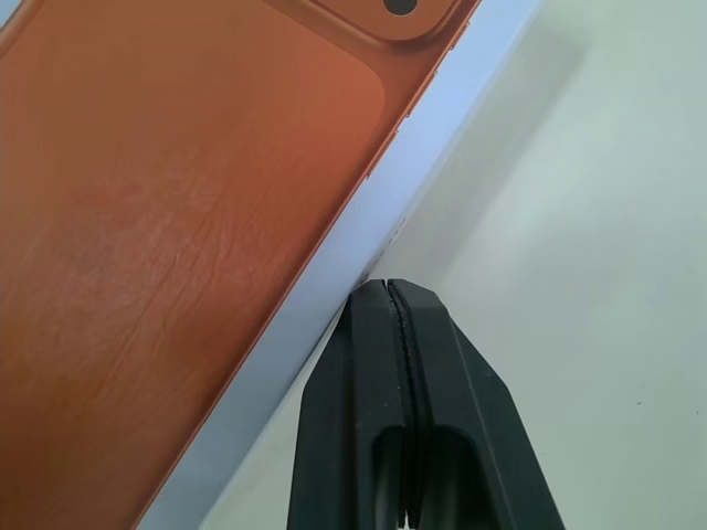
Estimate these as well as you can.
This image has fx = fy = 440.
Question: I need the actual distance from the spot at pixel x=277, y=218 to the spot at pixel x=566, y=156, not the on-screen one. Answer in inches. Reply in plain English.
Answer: Straight-line distance, the spot at pixel x=277, y=218 to the spot at pixel x=566, y=156: 4.0 in.

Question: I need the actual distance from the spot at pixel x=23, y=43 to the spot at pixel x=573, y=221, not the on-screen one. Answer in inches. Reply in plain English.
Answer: Straight-line distance, the spot at pixel x=23, y=43 to the spot at pixel x=573, y=221: 5.9 in.

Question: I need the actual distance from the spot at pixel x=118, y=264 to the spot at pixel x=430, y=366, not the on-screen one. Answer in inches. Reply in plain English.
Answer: Straight-line distance, the spot at pixel x=118, y=264 to the spot at pixel x=430, y=366: 2.5 in.

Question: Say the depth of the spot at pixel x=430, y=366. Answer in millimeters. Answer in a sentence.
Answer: The distance between the lens and the spot at pixel x=430, y=366 is 65 mm.

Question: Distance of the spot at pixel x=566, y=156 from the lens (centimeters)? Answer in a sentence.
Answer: The camera is separated from the spot at pixel x=566, y=156 by 13.9 cm.

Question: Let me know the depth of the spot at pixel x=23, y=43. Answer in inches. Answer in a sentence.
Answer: The distance between the lens and the spot at pixel x=23, y=43 is 3.4 in.

